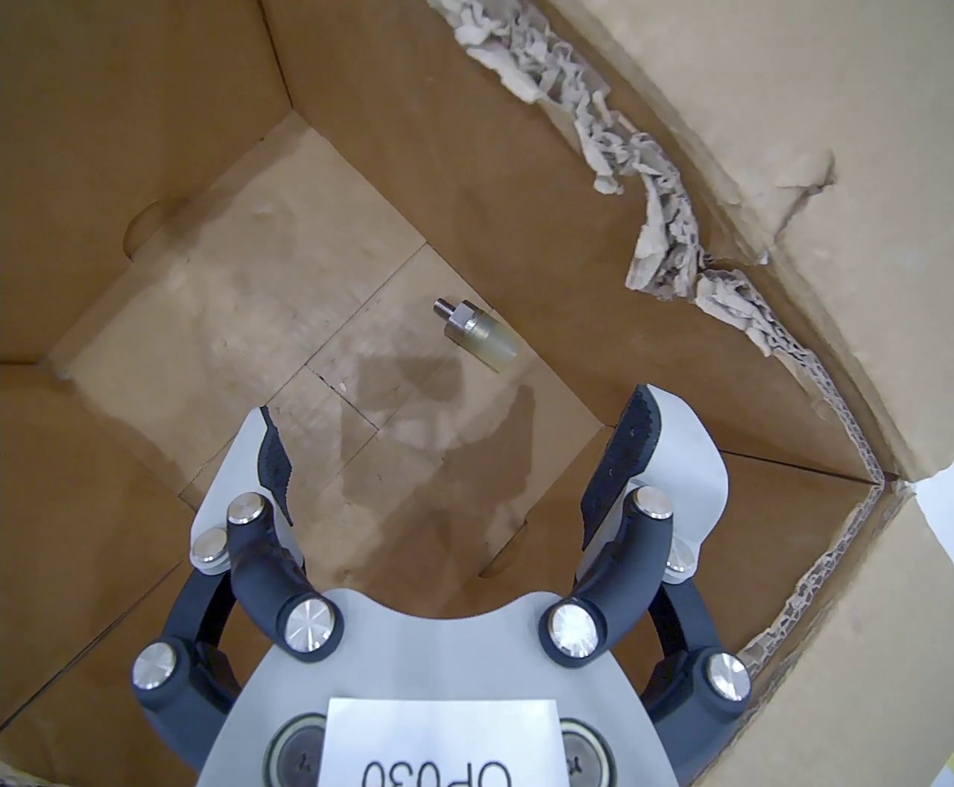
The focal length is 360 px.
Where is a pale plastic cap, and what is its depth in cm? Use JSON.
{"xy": [477, 335], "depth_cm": 21.5}
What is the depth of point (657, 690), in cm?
6.3
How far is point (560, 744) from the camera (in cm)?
4.7
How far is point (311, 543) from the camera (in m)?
0.226
